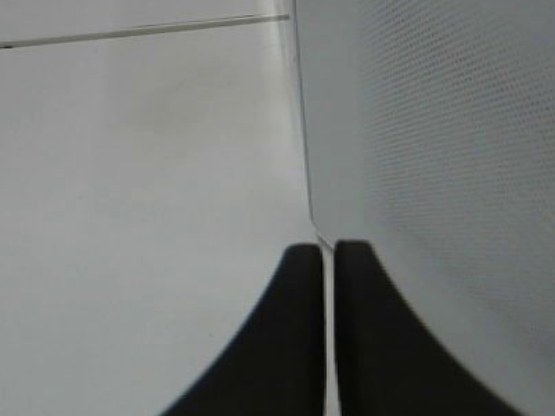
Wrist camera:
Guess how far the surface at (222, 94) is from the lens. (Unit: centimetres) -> about 50cm
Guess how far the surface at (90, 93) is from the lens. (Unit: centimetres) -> about 51cm
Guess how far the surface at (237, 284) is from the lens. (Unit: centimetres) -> about 39cm
